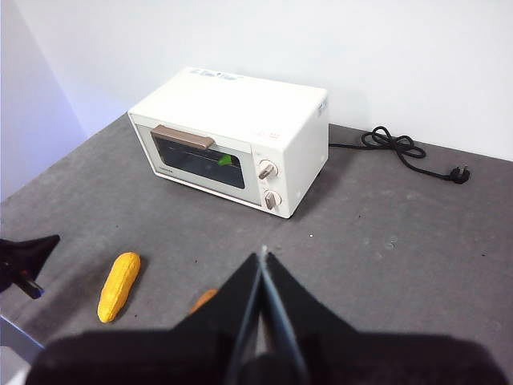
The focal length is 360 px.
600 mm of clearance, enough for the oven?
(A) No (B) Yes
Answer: (B) Yes
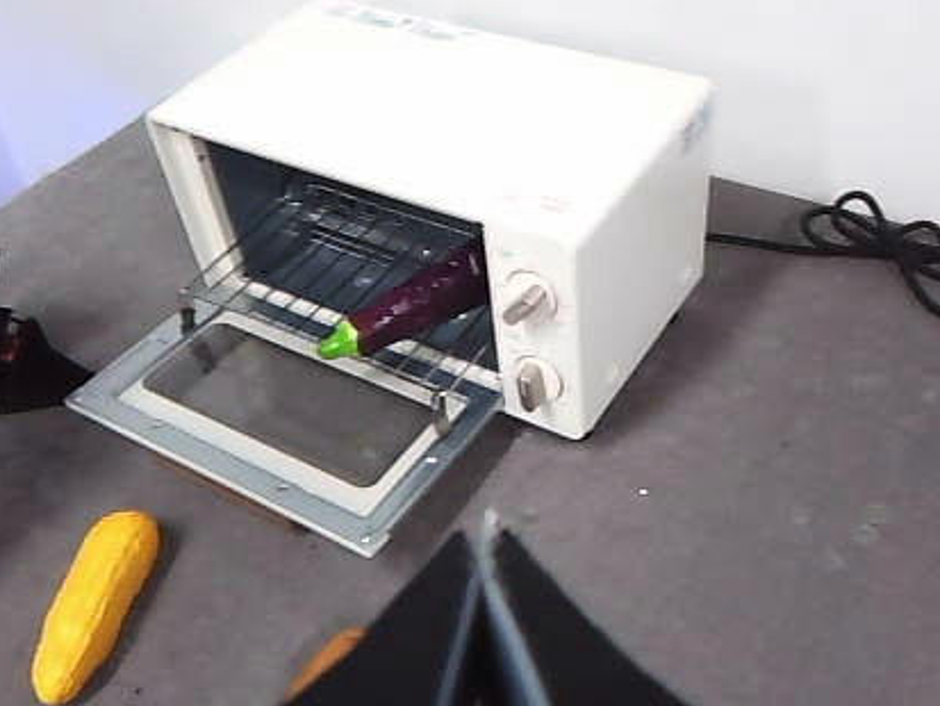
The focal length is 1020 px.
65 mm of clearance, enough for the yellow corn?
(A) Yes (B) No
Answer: (A) Yes
